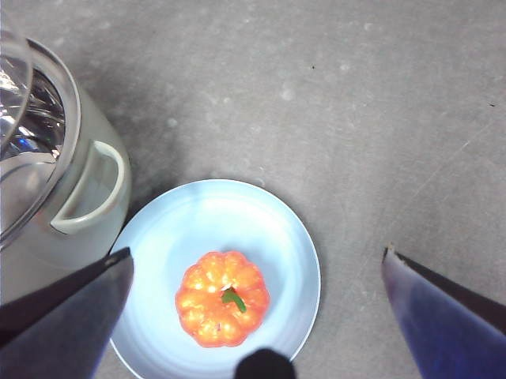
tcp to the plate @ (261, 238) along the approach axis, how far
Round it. Approximately 21 centimetres.
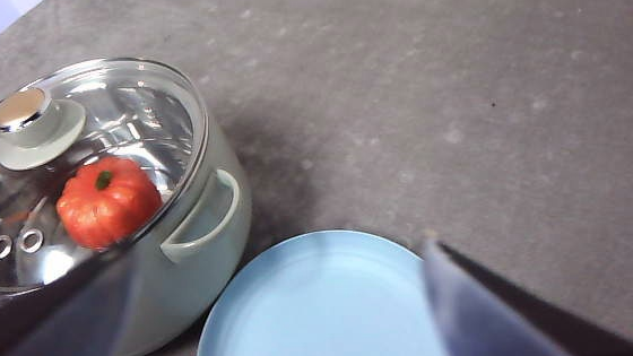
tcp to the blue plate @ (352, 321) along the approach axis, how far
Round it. Approximately 21 centimetres.
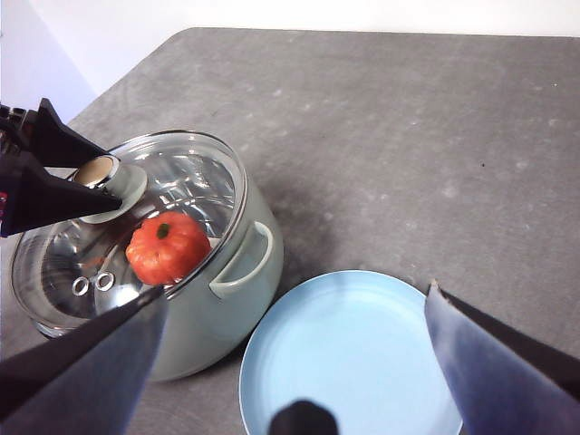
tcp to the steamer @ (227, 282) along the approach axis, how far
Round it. Approximately 19 centimetres.
